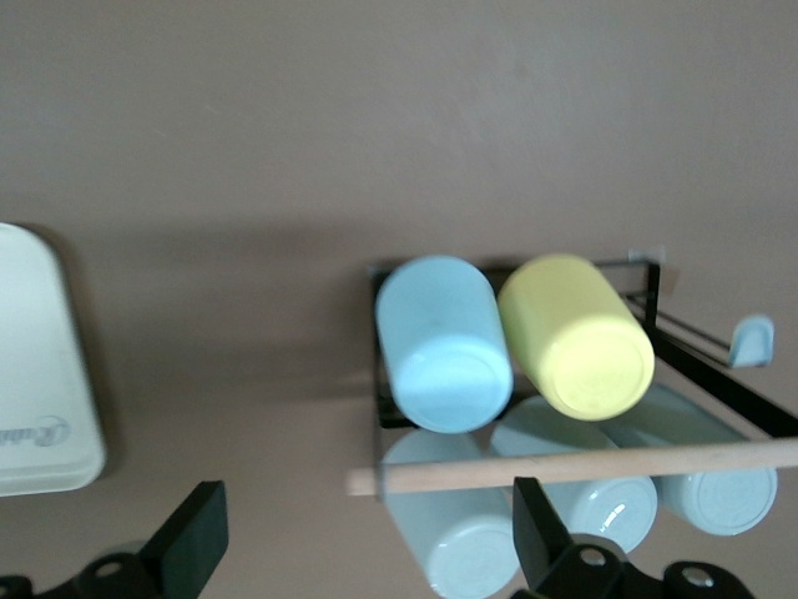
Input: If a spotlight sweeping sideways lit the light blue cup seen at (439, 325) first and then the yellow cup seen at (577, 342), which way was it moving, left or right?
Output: right
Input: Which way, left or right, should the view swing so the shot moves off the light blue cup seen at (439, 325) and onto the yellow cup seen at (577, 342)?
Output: right
